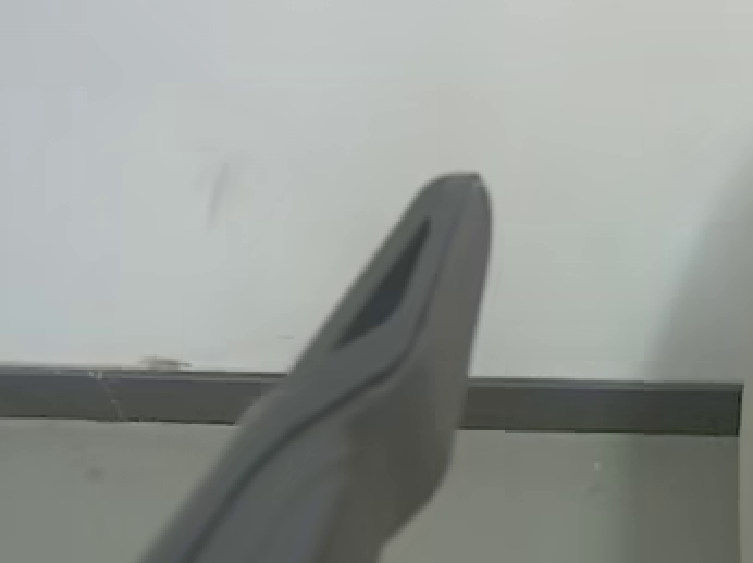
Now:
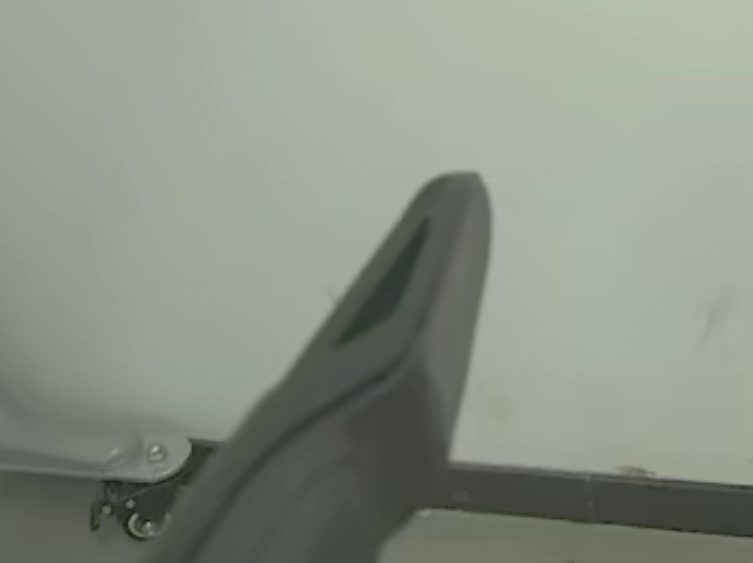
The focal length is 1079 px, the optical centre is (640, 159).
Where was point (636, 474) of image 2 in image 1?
[164, 367]
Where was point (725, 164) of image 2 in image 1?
out of view
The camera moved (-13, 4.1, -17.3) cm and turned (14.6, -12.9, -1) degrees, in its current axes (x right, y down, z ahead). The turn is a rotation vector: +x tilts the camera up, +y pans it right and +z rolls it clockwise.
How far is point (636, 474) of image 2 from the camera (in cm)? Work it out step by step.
Match in image 1: (164, 367)
Lens distortion: small
Without the rotation = (164, 367) rotated by (-14.6, 12.9, 1) degrees = (401, 641)
Parallax in x = 401 - 636 = -235 px
Pixels from centre = 401 - 640 = -239 px
Depth = (focal length × move right - pixels from centre × move ahead) / parallax = (1079 × (-13) - (-239) × (-17.3)) / (-235) = (-14027 - 4134.7) / (-235) = -18161.7 / (-235) = 77.3 cm
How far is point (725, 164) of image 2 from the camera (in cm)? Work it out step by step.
Match in image 1: out of view, so can't triangulate
Depth by eye ≈ 63.3 cm
